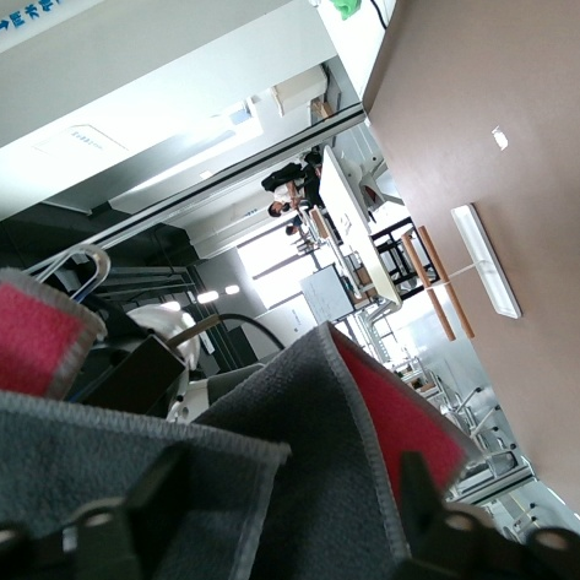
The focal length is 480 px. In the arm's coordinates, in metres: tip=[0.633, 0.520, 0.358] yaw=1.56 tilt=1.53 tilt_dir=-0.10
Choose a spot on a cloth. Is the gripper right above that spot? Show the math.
Cloth: pixel (332, 530)
Going straight down, the gripper lands at: (375, 429)
Error right in the picture ≈ 0.017 m, after correcting for the viewing angle (in raw pixels, the point is left of the landing spot)
Error up in the picture ≈ 0.016 m, after correcting for the viewing angle (in raw pixels, the point is below the landing spot)
Picture right, in the arm's axes = (cos(yaw), sin(yaw)) = (cos(1.56), sin(1.56)) = (0.011, 1.000)
Picture up, in the arm's axes = (-sin(yaw), cos(yaw)) = (-1.000, 0.011)
Move = error right × picture right + error up × picture up = 0.017 × (0.011, 1.000) + 0.016 × (-1.000, 0.011) = (-0.016, 0.017) m
Goal = tip + move = (0.633, 0.520) + (-0.016, 0.017) = (0.617, 0.537) m
Length of the move = √((-0.016)² + 0.017²) = 0.023 m
Lined up (within 0.02 m)? 0.023 ≥ 0.02, so no
